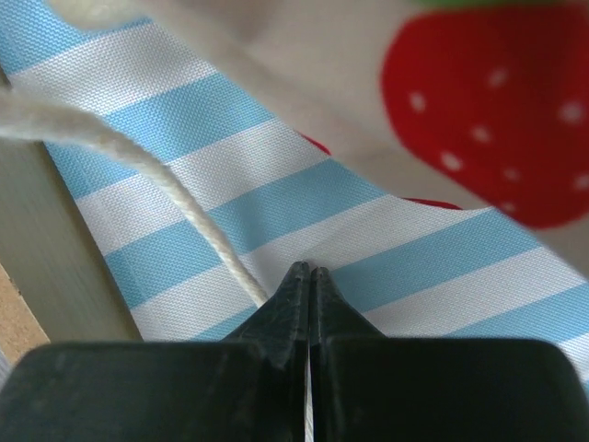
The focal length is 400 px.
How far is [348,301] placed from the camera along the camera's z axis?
14.7cm

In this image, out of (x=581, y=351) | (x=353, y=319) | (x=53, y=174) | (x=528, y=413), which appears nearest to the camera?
(x=528, y=413)

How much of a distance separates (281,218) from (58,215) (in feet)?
0.228

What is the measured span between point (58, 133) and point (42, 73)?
52 mm

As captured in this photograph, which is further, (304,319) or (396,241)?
(396,241)

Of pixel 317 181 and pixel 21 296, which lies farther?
pixel 317 181

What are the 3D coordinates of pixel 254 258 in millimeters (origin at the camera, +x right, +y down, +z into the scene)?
(-14, 13, 142)

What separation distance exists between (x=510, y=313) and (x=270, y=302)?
0.100 metres

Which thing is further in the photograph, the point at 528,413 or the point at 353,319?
the point at 353,319

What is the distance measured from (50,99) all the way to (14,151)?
0.064 ft

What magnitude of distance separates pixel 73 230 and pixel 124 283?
2.5 cm

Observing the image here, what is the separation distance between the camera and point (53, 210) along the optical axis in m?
0.126

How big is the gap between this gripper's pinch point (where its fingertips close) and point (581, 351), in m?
0.115

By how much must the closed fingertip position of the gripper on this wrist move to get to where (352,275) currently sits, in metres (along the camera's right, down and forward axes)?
(0.015, 0.000, -0.005)

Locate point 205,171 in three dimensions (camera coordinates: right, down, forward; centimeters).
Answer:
(-2.9, -1.6, 13.2)

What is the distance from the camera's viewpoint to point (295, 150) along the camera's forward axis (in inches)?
5.14

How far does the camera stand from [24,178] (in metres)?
0.119

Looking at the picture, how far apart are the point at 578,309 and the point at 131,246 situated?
0.169 metres

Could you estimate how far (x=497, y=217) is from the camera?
0.137m

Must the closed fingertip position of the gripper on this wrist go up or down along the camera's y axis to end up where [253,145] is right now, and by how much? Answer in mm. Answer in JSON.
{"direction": "up", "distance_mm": 44}

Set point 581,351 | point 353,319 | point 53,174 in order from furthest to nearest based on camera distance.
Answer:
point 581,351 > point 53,174 > point 353,319

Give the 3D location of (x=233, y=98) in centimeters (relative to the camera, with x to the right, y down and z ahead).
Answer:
(-1.9, -3.8, 12.5)

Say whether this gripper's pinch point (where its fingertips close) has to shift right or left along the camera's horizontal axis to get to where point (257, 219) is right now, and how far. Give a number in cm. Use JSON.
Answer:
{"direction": "left", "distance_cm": 1.9}

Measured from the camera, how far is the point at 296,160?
0.432 feet

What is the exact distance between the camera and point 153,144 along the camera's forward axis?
0.427 feet

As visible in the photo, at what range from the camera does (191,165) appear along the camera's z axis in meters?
0.132

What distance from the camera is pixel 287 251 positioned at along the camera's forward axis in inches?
5.56
